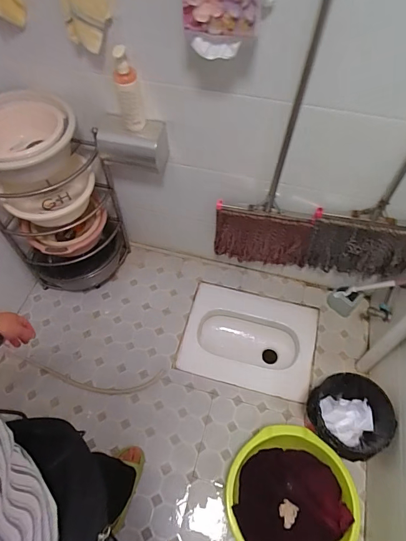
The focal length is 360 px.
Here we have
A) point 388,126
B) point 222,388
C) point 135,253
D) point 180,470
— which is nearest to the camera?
point 388,126

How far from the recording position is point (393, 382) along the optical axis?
125.3cm

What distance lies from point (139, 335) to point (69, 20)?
1.150 m

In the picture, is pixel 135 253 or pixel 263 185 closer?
pixel 263 185

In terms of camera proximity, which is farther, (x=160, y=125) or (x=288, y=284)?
(x=288, y=284)

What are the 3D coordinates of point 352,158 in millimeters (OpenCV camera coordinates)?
(467, -348, 1108)

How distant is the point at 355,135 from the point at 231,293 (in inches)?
35.04

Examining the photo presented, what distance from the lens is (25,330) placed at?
707mm

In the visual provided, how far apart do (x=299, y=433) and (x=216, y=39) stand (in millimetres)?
1157

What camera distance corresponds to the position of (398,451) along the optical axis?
47.82 inches

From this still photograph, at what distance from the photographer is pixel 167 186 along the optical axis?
1.472 m

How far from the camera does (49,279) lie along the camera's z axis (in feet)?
5.022

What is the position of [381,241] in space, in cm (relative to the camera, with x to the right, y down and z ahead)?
(63.0, -10.2, 125.1)

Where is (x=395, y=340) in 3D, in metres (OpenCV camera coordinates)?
(0.656, 0.238, 1.212)

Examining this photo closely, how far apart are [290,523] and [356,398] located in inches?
17.86

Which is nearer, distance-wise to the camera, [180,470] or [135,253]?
[180,470]

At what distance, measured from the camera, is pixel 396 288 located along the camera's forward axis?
1.358 m

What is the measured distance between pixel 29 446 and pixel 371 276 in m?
1.377

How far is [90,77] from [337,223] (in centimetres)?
94.1

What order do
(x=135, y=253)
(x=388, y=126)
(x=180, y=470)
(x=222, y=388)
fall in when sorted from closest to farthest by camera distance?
1. (x=388, y=126)
2. (x=180, y=470)
3. (x=222, y=388)
4. (x=135, y=253)

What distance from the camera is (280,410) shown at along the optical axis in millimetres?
1382

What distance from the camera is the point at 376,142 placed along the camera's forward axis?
3.405ft

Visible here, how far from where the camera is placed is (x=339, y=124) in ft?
3.386
